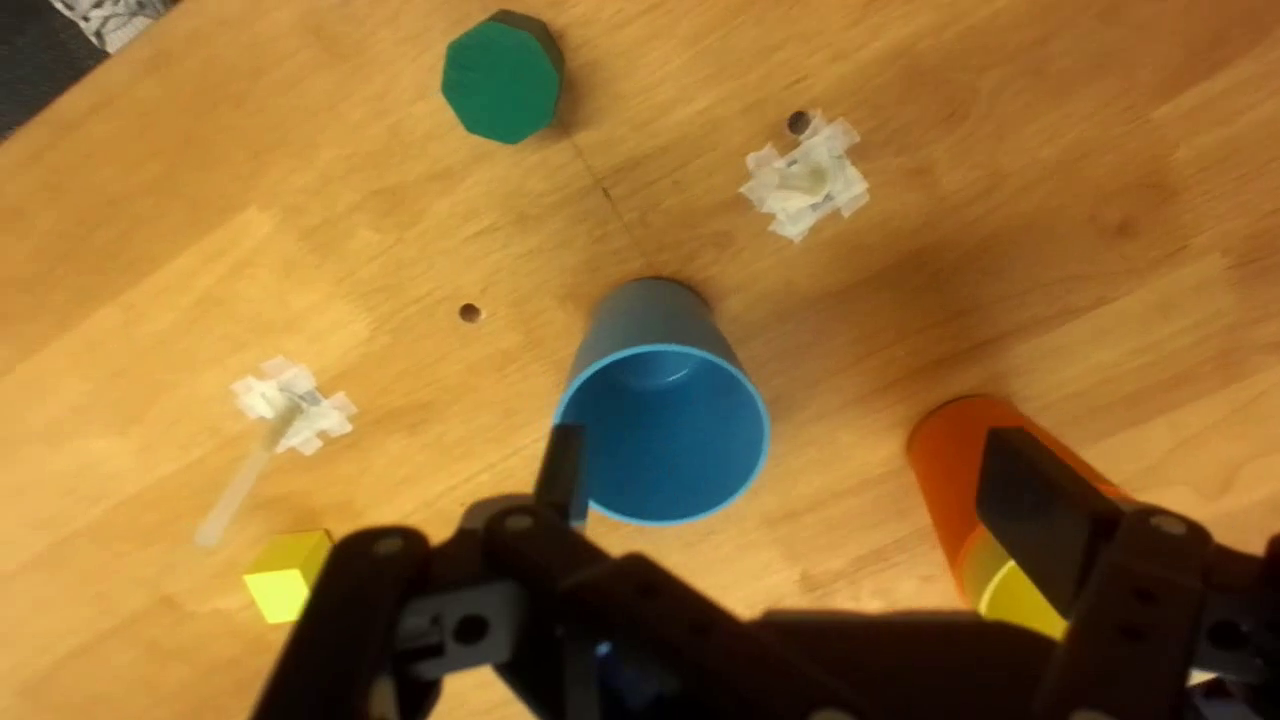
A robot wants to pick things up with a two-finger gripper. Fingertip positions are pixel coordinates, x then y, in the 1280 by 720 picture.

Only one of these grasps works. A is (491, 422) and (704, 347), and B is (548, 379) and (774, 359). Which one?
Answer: B

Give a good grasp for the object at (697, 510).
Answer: [[579, 436], [772, 421]]

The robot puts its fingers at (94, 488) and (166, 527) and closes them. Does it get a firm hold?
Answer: No

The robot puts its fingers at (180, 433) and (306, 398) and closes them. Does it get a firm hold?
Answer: No

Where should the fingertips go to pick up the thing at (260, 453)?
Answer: [[200, 471], [266, 513]]

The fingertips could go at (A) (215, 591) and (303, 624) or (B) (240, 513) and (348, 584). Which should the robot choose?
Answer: B

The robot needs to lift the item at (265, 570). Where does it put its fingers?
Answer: [[239, 539], [331, 574]]

